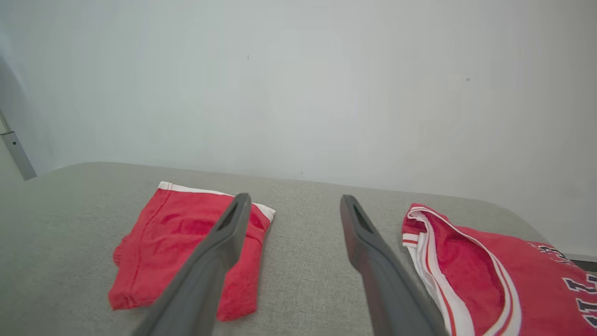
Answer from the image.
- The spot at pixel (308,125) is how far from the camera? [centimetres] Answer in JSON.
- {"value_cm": 67.0}
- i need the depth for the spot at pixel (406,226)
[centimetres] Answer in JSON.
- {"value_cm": 27.6}
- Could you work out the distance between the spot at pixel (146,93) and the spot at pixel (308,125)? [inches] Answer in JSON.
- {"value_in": 21.7}
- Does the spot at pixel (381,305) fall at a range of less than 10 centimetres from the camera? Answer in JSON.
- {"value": true}
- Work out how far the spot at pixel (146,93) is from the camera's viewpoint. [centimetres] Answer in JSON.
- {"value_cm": 74.9}
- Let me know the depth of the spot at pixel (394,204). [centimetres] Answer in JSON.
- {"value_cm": 38.1}
